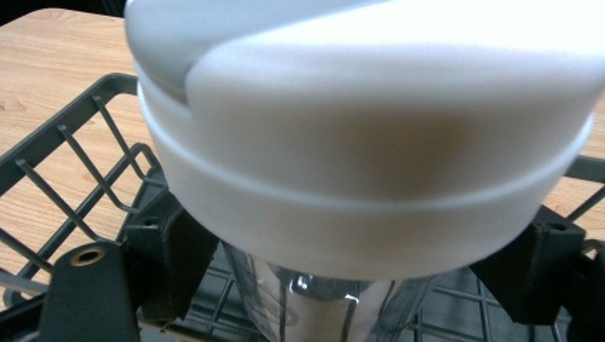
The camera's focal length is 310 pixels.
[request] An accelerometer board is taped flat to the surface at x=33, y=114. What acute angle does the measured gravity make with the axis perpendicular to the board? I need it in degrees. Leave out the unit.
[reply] 0
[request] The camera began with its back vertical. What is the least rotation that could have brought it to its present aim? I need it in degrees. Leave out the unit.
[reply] 48
